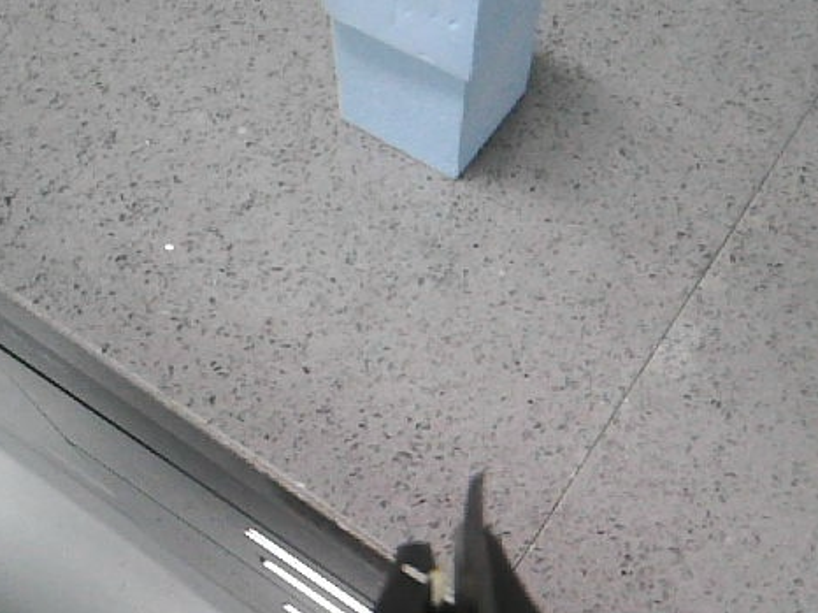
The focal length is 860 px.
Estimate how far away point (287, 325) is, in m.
0.324
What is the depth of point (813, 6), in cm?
41.7
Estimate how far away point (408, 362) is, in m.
0.321
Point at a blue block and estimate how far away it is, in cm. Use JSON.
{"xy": [434, 43], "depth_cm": 29.9}
